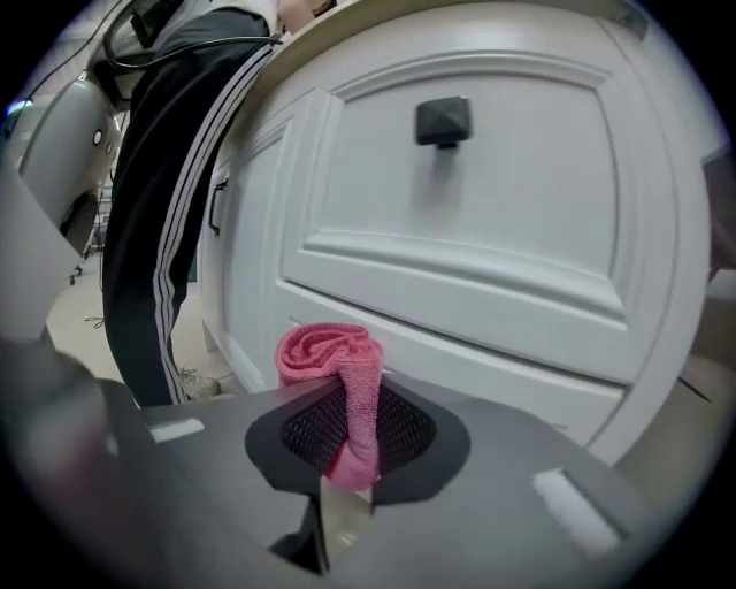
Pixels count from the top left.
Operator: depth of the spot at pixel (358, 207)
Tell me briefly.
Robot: I'd estimate 12.0 centimeters.
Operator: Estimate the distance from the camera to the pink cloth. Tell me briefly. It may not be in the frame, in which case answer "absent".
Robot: Its depth is about 7.6 centimeters.
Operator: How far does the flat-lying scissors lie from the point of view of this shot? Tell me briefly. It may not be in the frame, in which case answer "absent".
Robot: absent
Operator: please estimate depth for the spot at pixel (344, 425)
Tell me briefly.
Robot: Looks like 7.6 centimeters.
